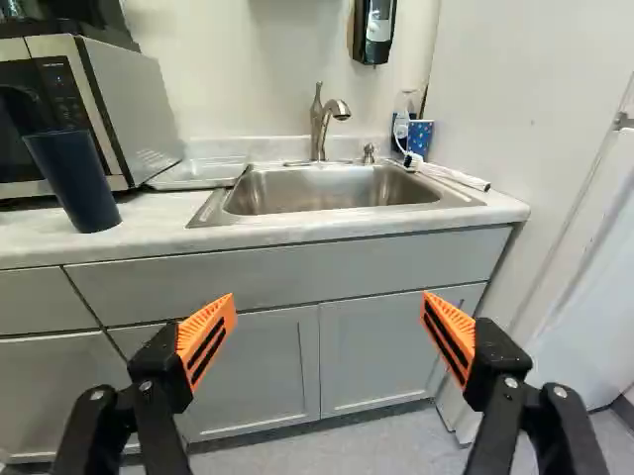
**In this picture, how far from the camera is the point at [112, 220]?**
Around 44.0 cm.

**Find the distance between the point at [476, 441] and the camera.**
About 8.4 cm.

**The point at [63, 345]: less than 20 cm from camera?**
no

